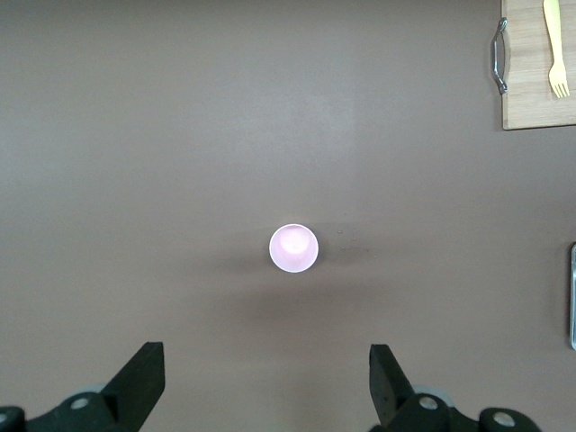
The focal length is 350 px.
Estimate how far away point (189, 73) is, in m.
0.589
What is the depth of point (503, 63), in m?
0.571
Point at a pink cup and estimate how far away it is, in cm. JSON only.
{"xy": [292, 242], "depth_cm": 59.7}
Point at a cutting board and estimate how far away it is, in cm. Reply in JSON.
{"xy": [531, 105], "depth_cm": 57.2}
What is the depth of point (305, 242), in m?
0.590
